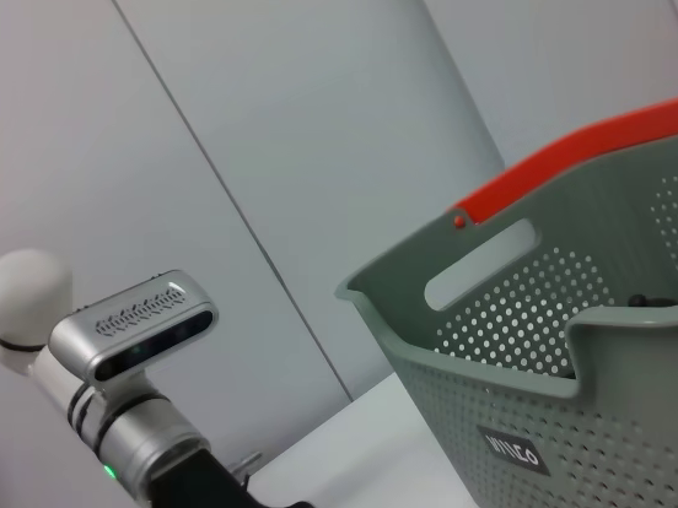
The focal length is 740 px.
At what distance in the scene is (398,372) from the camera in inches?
19.68

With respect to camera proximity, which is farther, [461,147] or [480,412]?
[461,147]

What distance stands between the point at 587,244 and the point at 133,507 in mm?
564

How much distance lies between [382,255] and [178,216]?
349mm

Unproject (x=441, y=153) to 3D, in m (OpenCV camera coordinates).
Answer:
(0.130, -0.127, 0.944)

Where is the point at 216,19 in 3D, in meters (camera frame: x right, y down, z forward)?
(-0.139, -0.268, 0.856)

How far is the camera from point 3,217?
0.789 metres

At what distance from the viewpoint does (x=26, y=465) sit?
0.803 meters

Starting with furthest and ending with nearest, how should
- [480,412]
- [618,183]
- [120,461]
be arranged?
[618,183] → [120,461] → [480,412]

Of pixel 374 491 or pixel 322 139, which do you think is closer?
pixel 374 491

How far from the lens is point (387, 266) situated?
1.871ft

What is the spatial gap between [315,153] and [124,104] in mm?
221

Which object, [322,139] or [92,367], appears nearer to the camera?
[92,367]

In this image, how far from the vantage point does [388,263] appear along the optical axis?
0.571 meters

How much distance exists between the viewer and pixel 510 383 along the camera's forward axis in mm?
340

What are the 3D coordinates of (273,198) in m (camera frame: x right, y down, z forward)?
(-0.077, -0.066, 0.878)

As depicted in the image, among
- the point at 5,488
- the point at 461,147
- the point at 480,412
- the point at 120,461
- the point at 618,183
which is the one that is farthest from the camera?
the point at 461,147

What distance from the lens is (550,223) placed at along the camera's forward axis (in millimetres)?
613

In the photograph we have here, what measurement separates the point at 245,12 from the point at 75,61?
196 mm

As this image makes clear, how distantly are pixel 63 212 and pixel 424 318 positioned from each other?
43.7 cm

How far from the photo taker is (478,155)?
0.958 meters

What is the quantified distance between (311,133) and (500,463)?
1.808 ft

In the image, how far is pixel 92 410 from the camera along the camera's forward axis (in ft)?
1.643
